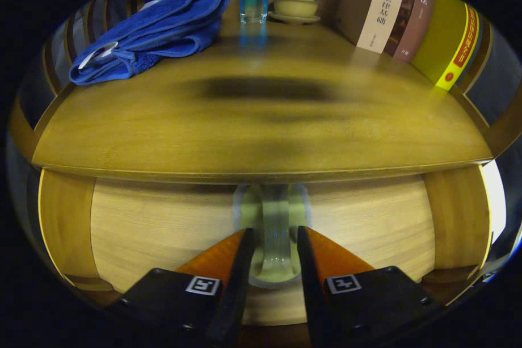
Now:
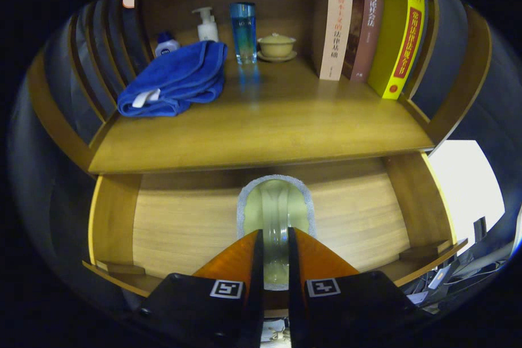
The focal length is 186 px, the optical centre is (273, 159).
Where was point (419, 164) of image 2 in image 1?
[473, 176]
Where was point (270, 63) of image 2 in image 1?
[284, 24]
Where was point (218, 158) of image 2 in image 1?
[176, 158]
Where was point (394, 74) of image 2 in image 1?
[454, 61]
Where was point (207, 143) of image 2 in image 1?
[162, 124]
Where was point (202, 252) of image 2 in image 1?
hidden
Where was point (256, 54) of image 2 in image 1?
[266, 13]
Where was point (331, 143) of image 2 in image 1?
[402, 141]
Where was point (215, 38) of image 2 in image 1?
out of view
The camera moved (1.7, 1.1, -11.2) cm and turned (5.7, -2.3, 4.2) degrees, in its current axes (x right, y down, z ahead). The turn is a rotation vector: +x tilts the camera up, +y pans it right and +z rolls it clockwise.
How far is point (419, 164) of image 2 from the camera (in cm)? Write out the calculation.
In image 1: (473, 176)
Lens distortion: too large to triangulate
Depth ≈ 22.1 cm
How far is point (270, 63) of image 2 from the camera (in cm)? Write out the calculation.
In image 1: (284, 24)
Lens distortion: too large to triangulate
Depth ≈ 35.7 cm
